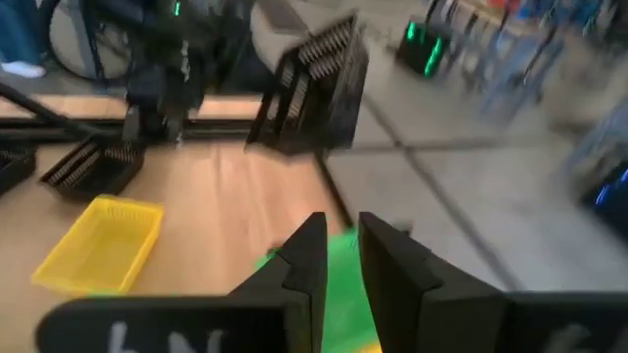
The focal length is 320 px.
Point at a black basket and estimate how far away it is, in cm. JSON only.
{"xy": [94, 172], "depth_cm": 63.6}
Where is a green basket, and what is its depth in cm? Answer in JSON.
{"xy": [347, 318], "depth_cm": 36.5}
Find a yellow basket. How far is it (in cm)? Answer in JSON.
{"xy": [94, 261], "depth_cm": 50.4}
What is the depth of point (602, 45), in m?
3.088
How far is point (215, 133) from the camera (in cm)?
78.1
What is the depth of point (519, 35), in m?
2.185
